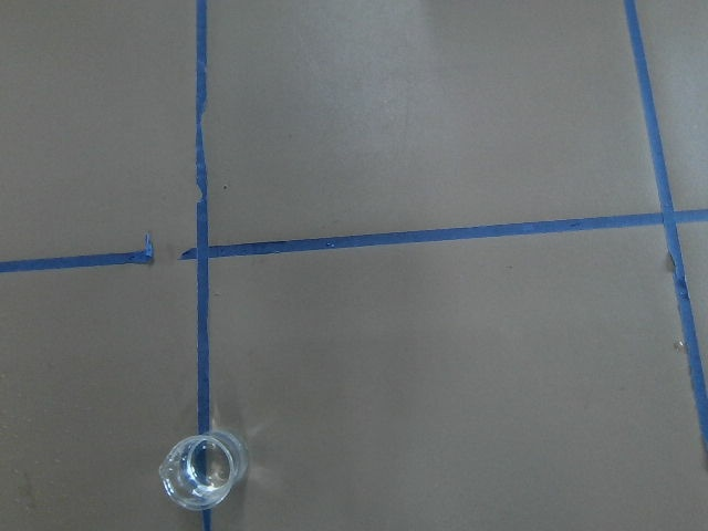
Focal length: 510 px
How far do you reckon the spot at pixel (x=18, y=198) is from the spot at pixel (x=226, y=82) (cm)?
21.4

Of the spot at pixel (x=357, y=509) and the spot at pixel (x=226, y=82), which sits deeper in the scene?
spot at pixel (x=226, y=82)

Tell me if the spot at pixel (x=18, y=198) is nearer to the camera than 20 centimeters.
No.

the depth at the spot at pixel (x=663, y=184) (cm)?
44.4

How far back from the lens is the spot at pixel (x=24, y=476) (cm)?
41.6

